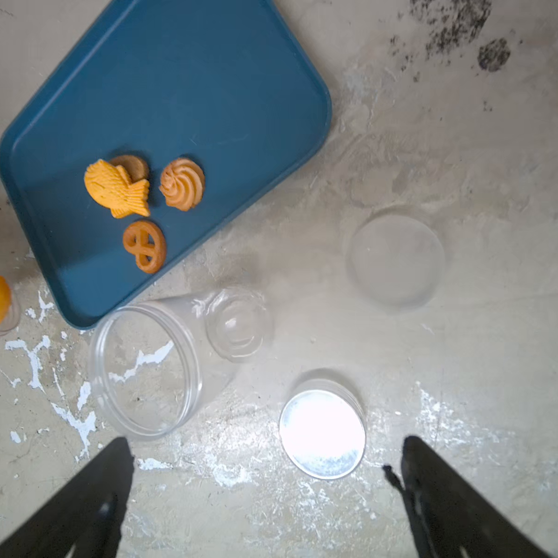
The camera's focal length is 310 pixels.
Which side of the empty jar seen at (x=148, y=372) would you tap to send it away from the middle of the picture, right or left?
Right
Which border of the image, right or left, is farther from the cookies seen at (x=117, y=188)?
Right
